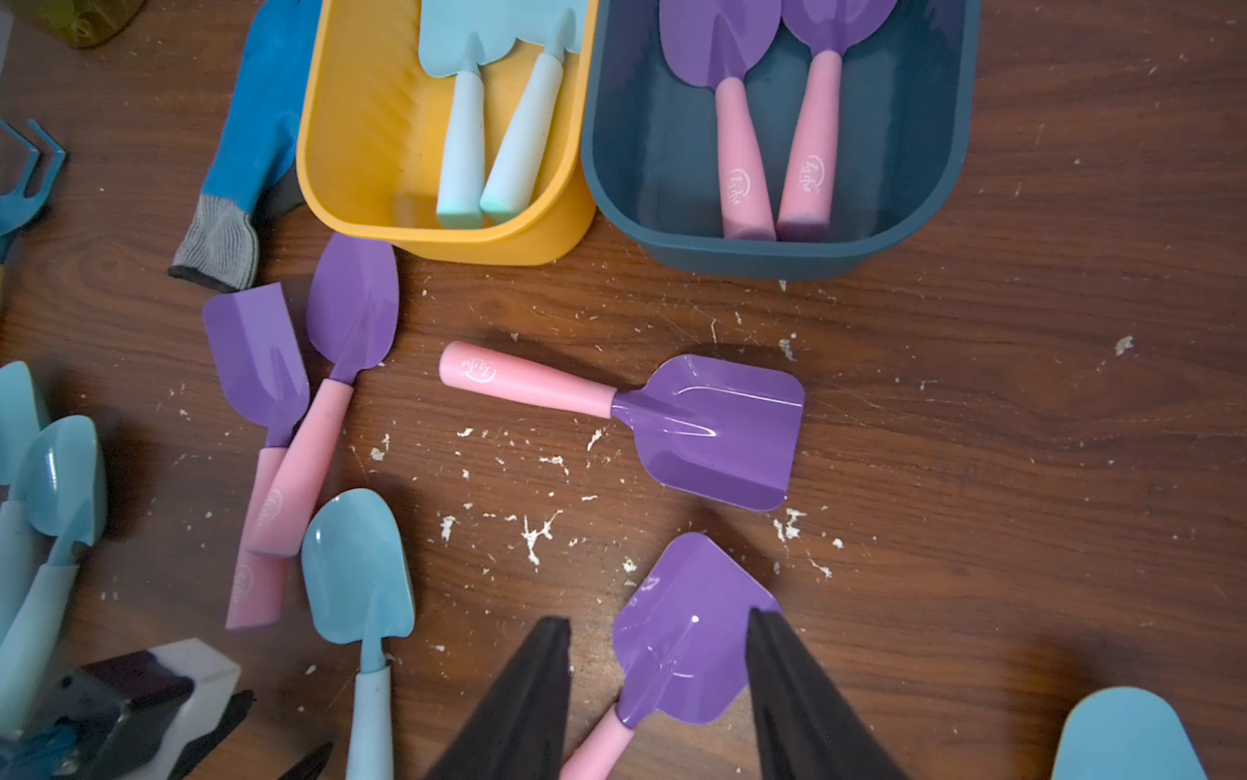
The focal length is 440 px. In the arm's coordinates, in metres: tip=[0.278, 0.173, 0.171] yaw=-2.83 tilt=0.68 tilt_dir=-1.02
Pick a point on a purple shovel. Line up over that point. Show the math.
Purple shovel: pixel (680, 652)
Where the gripper would land: (690, 551)
Offset right in the picture ~ -0.007 m
Offset up in the picture ~ -0.050 m
Picture right, in the arm's axes = (cos(yaw), sin(yaw)) = (cos(-2.83), sin(-2.83)) = (-0.952, -0.307)
Picture up, in the arm's axes = (-sin(yaw), cos(yaw)) = (0.307, -0.952)
Move = offset right * picture right + offset up * picture up = -0.007 * (-0.952, -0.307) + (-0.050) * (0.307, -0.952) = (-0.009, 0.050) m
New position = tip + move = (0.278, 0.173) + (-0.009, 0.050) = (0.269, 0.223) m
Length of the move = sqrt((-0.009)**2 + 0.050**2) = 0.051 m
Lined up already (within 0.02 m)? 0.051 >= 0.02, so no
